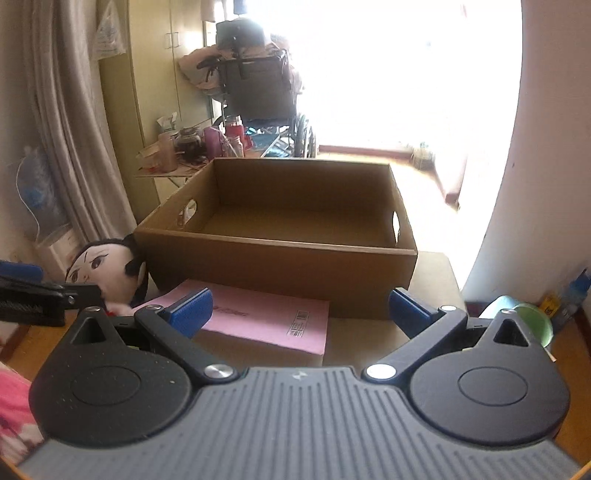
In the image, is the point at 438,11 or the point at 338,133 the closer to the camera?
the point at 438,11

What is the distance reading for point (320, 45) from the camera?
209.0cm

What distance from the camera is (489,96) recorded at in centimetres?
74.7

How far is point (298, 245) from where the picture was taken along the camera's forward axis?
316 millimetres

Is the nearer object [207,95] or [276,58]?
[276,58]

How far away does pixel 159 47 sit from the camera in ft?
3.788

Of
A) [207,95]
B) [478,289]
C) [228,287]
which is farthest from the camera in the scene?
[207,95]

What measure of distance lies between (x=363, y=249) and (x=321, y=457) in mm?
282

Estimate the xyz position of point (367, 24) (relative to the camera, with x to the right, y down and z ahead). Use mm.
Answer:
(598, -1737, 1892)

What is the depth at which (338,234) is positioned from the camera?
1.743 feet

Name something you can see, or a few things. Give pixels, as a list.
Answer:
- brown cardboard sheet (259, 351)

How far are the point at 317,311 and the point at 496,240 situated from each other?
2.706 feet

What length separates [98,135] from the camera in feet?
3.039

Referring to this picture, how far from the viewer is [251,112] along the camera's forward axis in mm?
1611

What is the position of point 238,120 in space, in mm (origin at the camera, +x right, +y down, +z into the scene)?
(-255, -439, 1098)

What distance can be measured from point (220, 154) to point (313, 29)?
68.94 inches

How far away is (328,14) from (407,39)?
721 mm

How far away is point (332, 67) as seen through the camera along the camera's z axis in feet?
7.212
